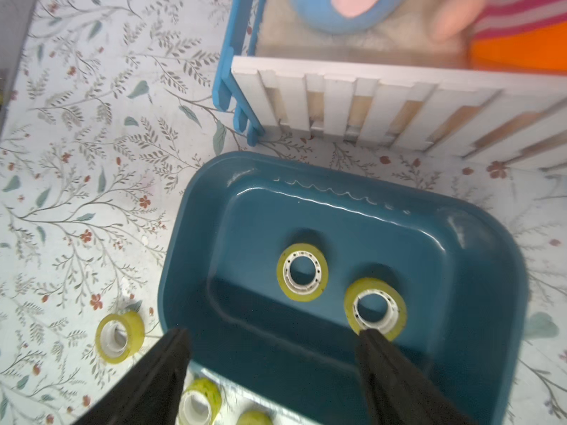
Operator: From the camera's viewpoint, is the storage box @ (450,294) closer in than the spot at pixel (464,209)? Answer yes or no. Not visible? Then just say "None".
Robot: No
